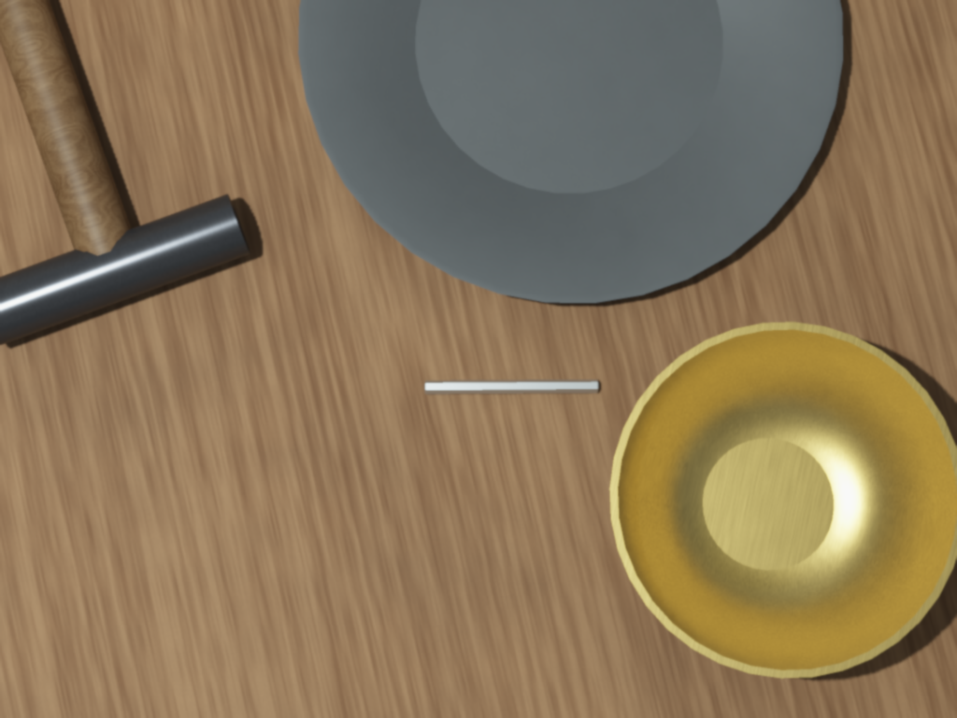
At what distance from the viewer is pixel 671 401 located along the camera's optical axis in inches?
31.34

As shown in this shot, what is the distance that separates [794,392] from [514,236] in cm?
13.2

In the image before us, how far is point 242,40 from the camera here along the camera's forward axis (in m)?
0.841

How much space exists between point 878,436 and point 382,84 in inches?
9.92

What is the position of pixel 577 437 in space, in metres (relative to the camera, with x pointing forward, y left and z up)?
(0.822, -0.041, -0.033)

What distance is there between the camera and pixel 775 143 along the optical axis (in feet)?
2.703

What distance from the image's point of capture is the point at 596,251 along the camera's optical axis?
81.9 cm

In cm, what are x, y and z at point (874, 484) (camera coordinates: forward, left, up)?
(81.0, -16.2, -5.2)

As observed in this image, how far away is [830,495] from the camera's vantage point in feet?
2.678

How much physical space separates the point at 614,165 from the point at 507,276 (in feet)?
0.223

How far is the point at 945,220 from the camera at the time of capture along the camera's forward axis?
2.738ft

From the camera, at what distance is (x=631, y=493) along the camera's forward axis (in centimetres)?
79.0

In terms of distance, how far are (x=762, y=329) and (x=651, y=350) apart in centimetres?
6.5

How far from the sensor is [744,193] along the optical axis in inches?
32.32

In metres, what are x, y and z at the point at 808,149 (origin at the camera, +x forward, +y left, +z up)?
(0.821, -0.137, 0.087)

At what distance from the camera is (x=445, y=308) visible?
828mm

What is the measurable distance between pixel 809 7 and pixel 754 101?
0.151 feet

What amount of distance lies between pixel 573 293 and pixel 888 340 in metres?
0.135
